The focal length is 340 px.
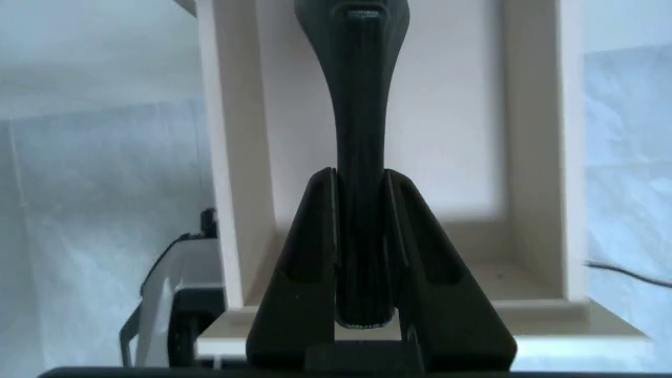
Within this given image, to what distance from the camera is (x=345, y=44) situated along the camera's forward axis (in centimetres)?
12.1

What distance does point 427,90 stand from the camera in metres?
0.451

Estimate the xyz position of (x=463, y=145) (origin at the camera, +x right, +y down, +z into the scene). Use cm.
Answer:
(17.1, -5.6, 45.2)

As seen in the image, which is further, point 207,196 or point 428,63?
point 207,196

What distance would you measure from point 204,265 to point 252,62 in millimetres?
428

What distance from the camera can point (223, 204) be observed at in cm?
36.1

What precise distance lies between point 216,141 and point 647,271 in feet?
3.118

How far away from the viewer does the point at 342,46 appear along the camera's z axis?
0.122m

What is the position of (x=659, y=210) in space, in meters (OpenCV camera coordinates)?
(0.707, 0.049, 0.737)

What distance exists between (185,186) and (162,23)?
0.626 metres

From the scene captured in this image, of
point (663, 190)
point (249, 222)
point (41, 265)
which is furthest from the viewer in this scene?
point (41, 265)

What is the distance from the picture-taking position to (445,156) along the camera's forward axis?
457 millimetres

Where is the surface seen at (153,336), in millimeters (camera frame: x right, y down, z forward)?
(-368, 304, 695)

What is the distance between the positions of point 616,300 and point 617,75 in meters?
0.501

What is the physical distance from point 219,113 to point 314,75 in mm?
167

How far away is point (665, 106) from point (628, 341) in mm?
678

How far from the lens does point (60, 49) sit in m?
0.387

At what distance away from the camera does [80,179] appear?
94.8 centimetres

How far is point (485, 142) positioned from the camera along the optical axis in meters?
0.448

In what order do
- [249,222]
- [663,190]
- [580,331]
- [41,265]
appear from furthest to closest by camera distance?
[41,265] > [663,190] > [249,222] > [580,331]

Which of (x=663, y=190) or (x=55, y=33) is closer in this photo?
(x=55, y=33)

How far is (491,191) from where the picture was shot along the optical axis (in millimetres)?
454

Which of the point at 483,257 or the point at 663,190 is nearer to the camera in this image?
the point at 483,257
